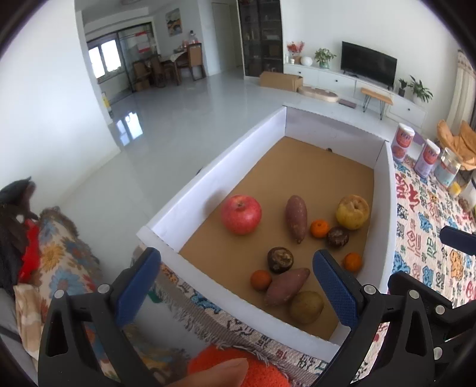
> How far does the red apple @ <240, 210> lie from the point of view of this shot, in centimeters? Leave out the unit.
28.7
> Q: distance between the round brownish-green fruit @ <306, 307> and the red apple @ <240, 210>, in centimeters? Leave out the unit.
17.4
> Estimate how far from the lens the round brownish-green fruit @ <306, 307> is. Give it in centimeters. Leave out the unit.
19.3
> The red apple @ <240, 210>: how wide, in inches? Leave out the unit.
2.6
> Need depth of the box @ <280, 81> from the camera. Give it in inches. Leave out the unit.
91.6
